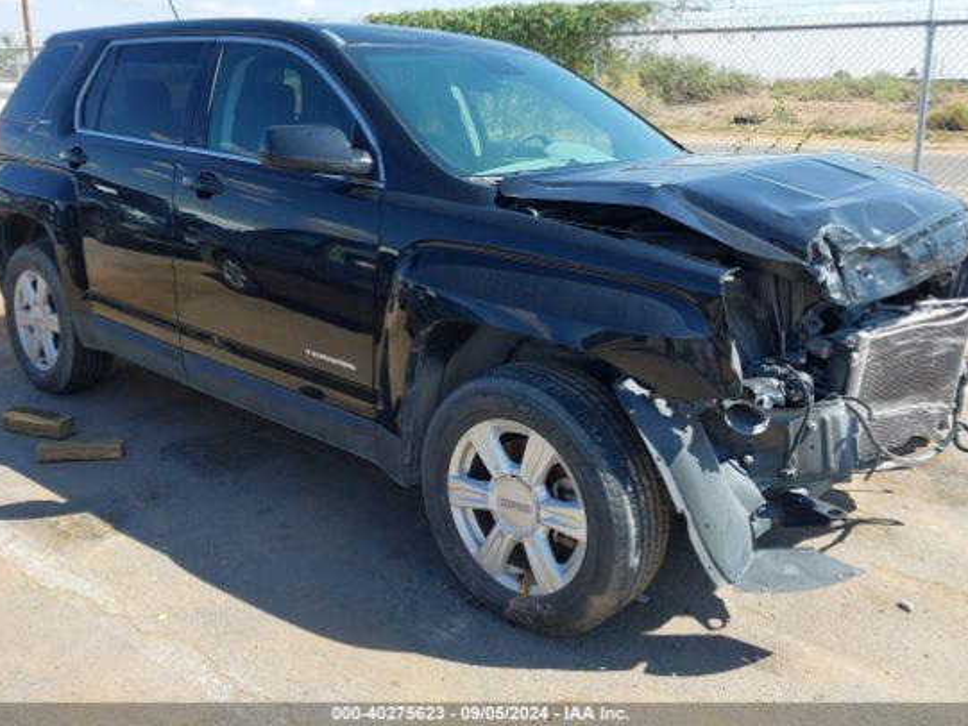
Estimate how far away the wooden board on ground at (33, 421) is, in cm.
482.0
